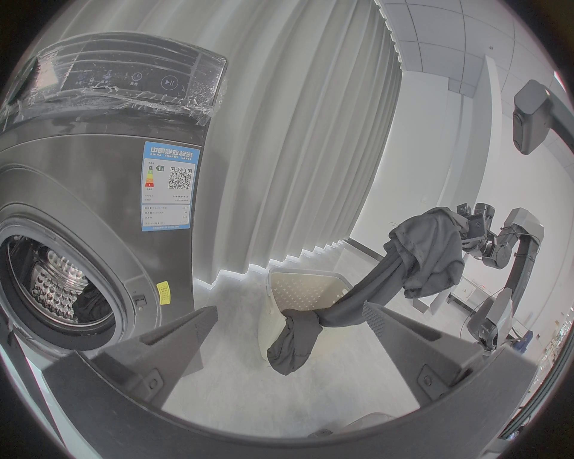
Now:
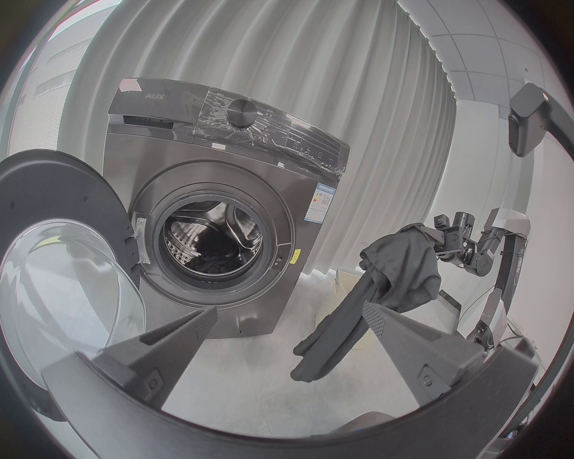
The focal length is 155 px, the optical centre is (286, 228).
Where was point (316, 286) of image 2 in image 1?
[256, 285]
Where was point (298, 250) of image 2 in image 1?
[163, 284]
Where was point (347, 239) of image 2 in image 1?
[284, 223]
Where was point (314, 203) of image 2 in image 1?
[151, 190]
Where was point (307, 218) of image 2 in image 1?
[147, 225]
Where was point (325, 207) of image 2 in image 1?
[182, 194]
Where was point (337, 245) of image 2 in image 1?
[272, 232]
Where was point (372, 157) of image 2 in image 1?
[304, 119]
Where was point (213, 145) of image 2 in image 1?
out of view
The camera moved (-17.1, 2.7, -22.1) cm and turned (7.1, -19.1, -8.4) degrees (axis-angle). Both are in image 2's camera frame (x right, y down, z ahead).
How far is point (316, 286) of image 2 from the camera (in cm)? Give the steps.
In image 1: (256, 285)
Lens distortion: small
With the camera's turn undone = (256, 285) rotated by (-7.1, 19.1, 8.4) degrees = (298, 305)
Shift in y = 305 - 286 = 19 px
Pixels from centre = 305 - 228 = 77 px
Depth = (focal length * move down - pixels from centre * move ahead) / shift = (155 * 2.7 - 77 * (-22.1)) / 19 = (418.5 - (-1701.7)) / 19 = 2120.2 / 19 = 111.6 cm
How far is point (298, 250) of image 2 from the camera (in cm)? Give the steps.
In image 1: (163, 284)
Lens distortion: too large to triangulate
Depth ~ 46.6 cm
